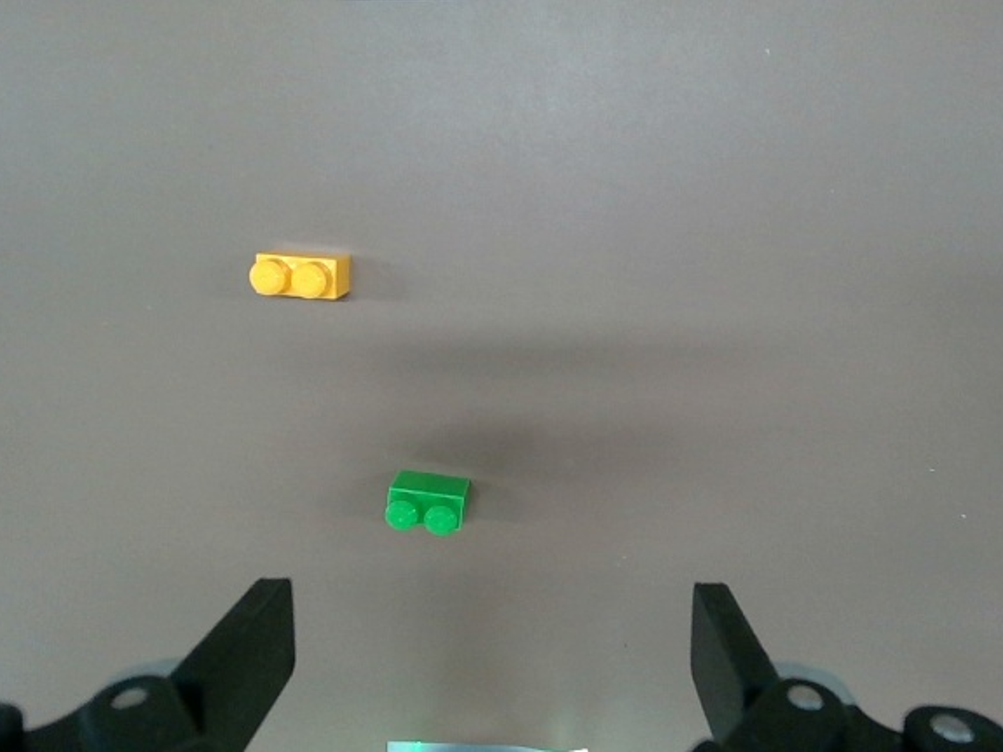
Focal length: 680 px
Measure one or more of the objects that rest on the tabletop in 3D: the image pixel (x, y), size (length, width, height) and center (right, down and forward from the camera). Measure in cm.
- yellow toy brick: [272, 273], [6.5, 3.3, 4.3], [-15.4, -8.0, 53.1] cm
- green toy brick: [436, 503], [6.3, 3.1, 5.1], [-6.0, 10.2, 57.2] cm

